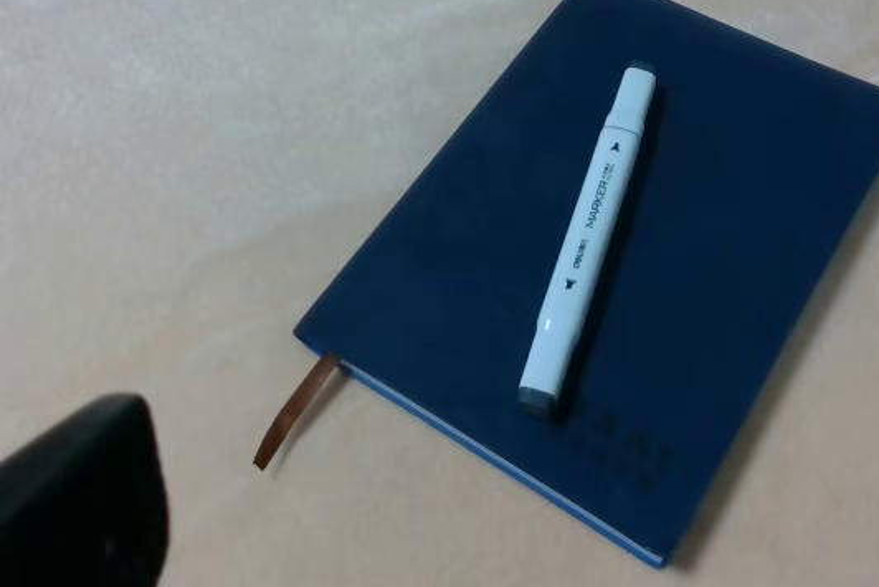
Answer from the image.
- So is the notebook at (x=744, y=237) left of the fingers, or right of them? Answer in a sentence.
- With the gripper as reference, the notebook sits to the right.
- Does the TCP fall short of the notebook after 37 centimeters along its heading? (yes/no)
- No.
